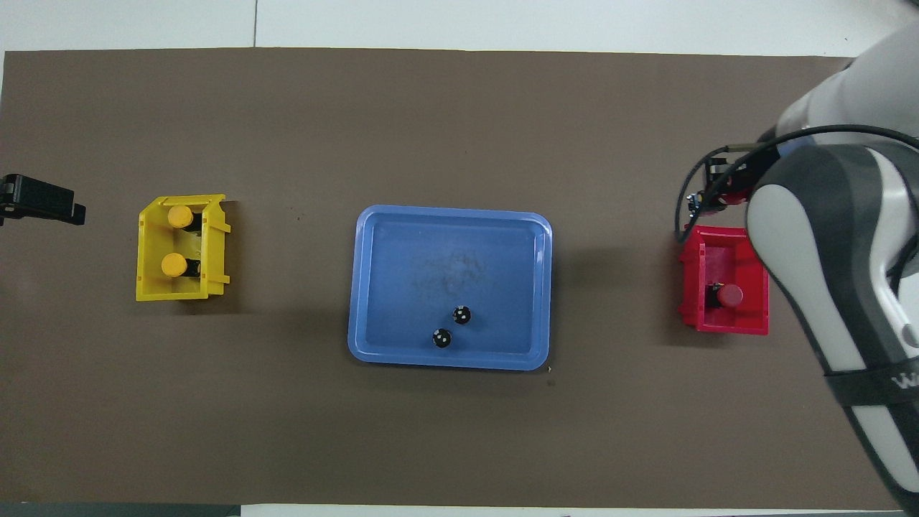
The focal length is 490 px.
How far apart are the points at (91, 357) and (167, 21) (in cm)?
61.9
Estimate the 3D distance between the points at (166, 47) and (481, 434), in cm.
90.1
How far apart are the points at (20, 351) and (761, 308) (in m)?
1.236
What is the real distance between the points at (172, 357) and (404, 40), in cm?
69.1
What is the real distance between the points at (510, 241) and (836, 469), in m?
0.658
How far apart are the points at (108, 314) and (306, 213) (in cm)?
37.5
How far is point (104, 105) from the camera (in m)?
0.888
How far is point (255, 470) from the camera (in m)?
0.812
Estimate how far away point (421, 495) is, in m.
0.813
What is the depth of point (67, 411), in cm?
82.4
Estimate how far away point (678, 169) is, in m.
0.877
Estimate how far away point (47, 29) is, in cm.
91.8
